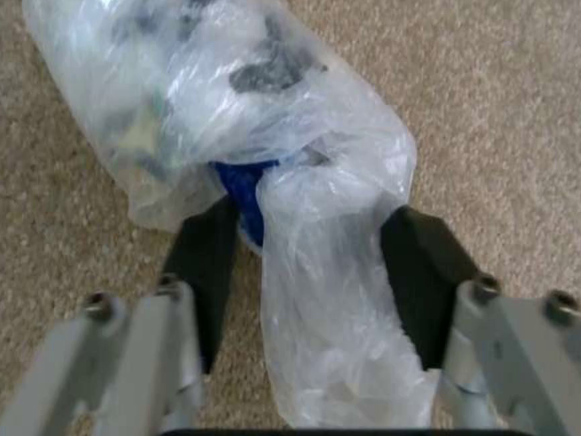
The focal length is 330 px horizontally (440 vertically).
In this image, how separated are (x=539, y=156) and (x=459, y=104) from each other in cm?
7.7

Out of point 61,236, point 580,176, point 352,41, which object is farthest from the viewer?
point 580,176

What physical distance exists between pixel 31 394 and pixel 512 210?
0.821 ft

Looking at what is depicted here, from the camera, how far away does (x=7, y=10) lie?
0.119 m

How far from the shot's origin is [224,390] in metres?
0.128

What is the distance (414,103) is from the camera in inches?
7.67

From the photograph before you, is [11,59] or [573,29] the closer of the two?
[11,59]

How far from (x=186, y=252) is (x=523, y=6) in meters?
0.305

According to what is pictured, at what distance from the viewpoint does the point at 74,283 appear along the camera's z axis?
0.114 m

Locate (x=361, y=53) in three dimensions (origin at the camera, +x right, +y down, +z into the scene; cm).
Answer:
(4.0, -7.0, 18.4)

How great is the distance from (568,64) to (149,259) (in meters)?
0.334

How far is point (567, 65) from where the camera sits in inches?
10.59

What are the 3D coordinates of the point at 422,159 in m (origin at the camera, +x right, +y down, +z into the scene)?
(0.076, -0.025, 0.189)

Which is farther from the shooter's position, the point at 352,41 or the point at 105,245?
the point at 352,41

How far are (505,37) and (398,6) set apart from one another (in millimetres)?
102

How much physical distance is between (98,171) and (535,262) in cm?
25.2

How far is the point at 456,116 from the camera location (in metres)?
0.209

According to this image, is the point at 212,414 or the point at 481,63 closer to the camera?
the point at 212,414

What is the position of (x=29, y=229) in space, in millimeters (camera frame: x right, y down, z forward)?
(-92, 3, 111)

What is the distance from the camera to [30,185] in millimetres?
114

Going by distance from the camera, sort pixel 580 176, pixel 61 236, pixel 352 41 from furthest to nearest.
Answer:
pixel 580 176 > pixel 352 41 > pixel 61 236

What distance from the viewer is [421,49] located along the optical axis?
0.205 metres

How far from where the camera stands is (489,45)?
9.32 inches
